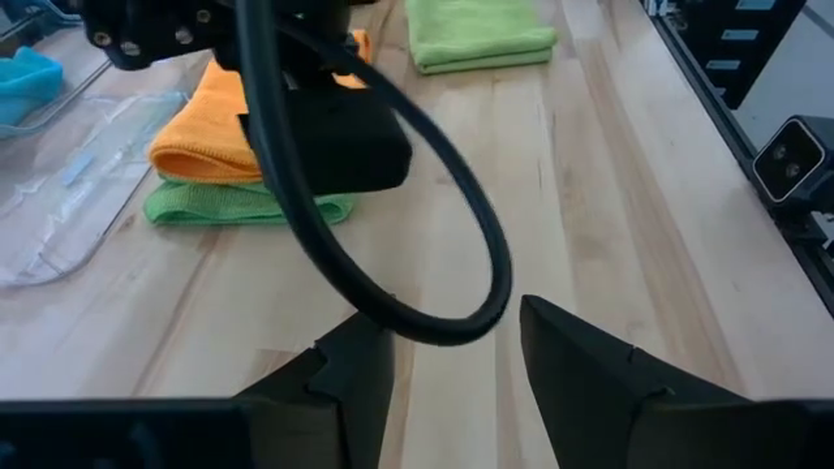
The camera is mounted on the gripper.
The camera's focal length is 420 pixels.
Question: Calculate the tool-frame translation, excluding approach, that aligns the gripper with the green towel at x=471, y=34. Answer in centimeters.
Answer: right: 4.0 cm; up: 10.5 cm

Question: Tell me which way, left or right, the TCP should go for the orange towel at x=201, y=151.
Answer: left

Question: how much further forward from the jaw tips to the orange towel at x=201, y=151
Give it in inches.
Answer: 7.1 in

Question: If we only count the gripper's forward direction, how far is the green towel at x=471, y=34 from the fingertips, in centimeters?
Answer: 38.0 cm

